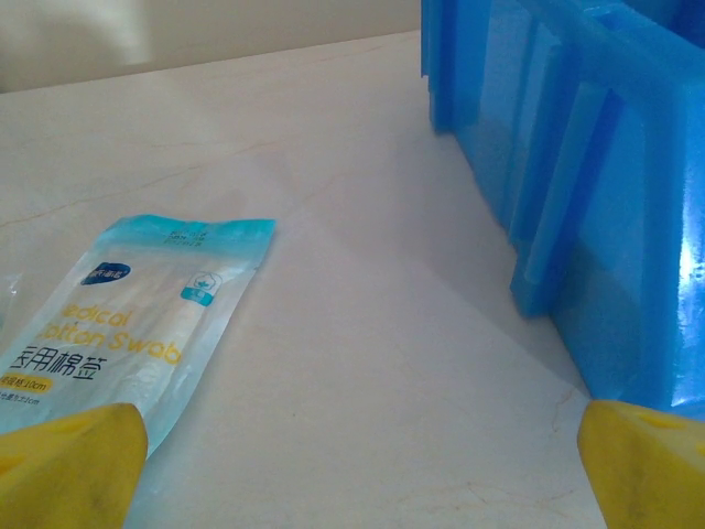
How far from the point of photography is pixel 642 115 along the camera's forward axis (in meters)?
0.09

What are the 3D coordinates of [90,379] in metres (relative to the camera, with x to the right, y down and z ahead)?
(-0.099, 0.044, 0.161)

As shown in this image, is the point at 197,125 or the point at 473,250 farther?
the point at 197,125

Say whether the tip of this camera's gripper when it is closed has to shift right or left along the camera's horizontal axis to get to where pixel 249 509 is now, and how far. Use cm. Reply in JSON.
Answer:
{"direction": "left", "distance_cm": 3.5}

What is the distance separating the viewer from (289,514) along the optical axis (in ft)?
0.45

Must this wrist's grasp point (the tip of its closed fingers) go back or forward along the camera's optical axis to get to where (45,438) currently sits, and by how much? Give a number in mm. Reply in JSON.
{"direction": "back", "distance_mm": 18}

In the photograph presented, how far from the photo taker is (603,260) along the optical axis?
4.82 inches

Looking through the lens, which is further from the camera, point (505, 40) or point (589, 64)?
point (505, 40)

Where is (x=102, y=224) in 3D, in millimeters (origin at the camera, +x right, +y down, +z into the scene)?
(-141, -22, 242)

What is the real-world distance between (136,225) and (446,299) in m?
0.17

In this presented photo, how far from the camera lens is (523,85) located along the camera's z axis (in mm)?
148

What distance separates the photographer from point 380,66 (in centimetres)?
33.1

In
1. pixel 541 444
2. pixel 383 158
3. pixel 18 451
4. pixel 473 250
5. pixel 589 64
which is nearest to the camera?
pixel 18 451

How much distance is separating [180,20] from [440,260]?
13.12 inches

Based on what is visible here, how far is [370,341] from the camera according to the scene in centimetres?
17.6

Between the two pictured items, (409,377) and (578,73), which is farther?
(409,377)

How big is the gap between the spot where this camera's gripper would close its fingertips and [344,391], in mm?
71

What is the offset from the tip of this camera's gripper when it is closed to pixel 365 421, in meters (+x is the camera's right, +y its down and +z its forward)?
(0.003, 0.021, 0.061)

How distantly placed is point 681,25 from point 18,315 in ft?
1.23

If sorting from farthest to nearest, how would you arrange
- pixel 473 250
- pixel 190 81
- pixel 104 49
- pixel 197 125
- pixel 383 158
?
pixel 104 49 > pixel 190 81 > pixel 197 125 > pixel 383 158 > pixel 473 250

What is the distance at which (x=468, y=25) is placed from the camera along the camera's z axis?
19.6 cm

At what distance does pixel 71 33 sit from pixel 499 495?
463 mm

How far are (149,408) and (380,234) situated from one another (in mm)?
125

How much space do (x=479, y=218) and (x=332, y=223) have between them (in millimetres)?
74

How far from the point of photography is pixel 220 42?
391 millimetres

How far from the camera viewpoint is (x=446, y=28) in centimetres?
21.5

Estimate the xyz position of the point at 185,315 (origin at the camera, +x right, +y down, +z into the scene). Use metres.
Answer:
(-0.071, 0.022, 0.182)
